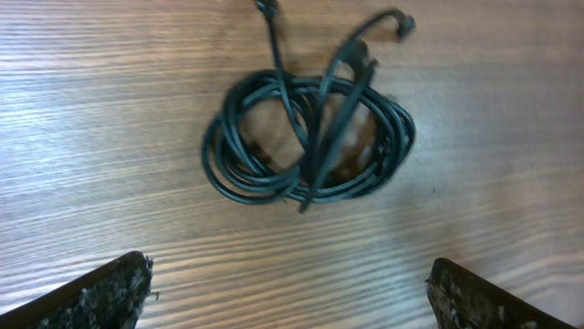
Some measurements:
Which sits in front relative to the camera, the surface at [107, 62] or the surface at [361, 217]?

The surface at [107, 62].

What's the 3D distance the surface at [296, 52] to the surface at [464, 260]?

26.4 centimetres.

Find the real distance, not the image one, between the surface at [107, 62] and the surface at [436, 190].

29.0 centimetres.

